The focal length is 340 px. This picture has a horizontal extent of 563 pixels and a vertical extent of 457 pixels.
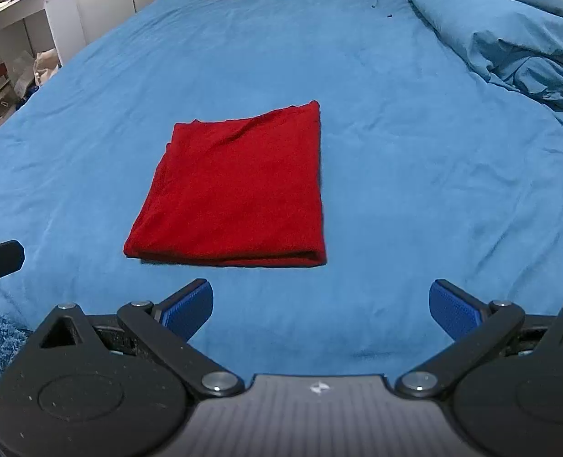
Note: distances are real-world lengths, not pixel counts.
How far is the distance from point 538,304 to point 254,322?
1.028 ft

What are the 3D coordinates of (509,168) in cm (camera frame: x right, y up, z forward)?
(35.3, 8.9, 43.9)

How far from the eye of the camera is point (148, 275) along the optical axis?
36.0 centimetres

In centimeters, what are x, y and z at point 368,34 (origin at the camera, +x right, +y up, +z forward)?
(23.2, 54.3, 82.1)

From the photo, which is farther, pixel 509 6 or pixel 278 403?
pixel 509 6

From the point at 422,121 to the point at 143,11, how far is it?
50.48 inches

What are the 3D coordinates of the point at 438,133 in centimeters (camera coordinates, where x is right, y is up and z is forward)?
(25.8, 15.6, 50.5)

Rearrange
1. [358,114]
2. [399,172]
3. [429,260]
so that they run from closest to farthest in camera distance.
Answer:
[429,260]
[399,172]
[358,114]

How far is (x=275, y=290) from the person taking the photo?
1.136 ft

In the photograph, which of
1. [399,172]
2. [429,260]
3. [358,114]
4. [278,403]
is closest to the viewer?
[278,403]

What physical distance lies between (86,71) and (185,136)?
1.948ft

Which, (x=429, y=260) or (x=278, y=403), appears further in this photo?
(x=429, y=260)

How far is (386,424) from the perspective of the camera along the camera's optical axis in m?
0.047

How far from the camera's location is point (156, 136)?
551 mm

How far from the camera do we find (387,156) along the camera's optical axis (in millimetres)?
477

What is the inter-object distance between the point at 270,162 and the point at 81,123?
45.7 centimetres

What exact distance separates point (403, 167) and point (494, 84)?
15.15 inches

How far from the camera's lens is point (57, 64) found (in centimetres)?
101.4

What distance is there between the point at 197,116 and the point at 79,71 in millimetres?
552

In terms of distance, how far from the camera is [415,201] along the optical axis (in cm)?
41.5

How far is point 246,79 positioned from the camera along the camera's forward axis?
67.1cm

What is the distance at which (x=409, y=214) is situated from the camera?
400 millimetres

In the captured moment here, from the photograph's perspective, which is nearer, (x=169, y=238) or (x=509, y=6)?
(x=169, y=238)
